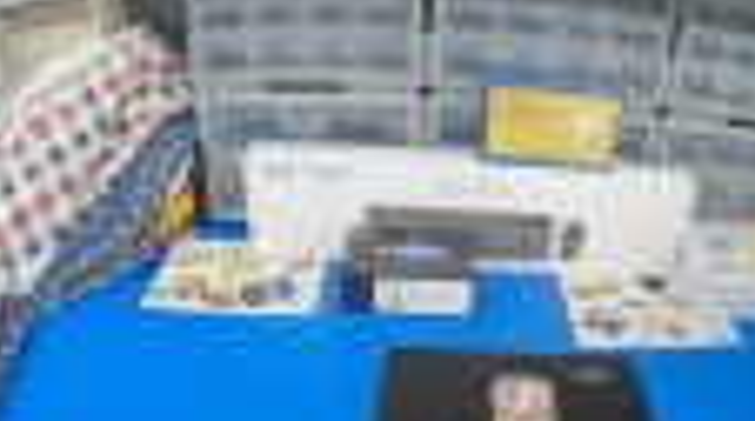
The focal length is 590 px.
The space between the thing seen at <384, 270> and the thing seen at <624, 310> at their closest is 11.7 centimetres.
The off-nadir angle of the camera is 61°.
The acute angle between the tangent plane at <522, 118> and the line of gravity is 0°.
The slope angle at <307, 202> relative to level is 90°.
